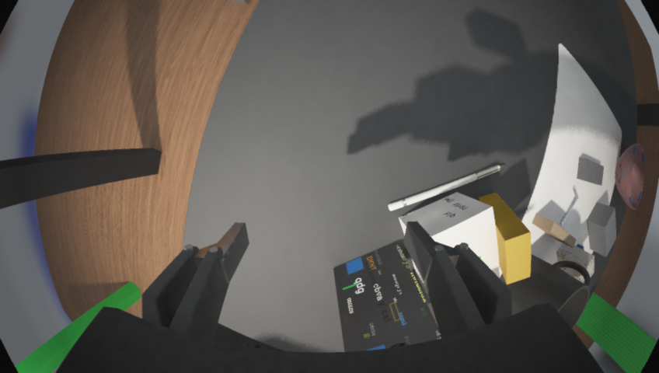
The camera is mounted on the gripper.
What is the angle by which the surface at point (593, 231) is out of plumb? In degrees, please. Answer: 0 deg
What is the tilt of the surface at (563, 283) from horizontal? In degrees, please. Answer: 88 deg
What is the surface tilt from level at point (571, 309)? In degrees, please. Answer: 88 deg
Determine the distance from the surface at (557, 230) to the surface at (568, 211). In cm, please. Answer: 8 cm
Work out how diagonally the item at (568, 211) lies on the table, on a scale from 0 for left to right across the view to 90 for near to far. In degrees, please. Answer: 47 deg
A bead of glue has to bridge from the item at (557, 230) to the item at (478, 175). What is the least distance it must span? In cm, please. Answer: 9 cm
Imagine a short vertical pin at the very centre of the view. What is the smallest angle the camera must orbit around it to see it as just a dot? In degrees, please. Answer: 9 deg
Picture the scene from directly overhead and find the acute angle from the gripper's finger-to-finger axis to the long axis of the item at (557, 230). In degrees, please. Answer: 23 deg
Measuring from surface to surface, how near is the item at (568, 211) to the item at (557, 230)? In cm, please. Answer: 1 cm
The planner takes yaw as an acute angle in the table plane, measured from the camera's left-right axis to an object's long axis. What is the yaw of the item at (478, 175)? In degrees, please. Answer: 19 deg
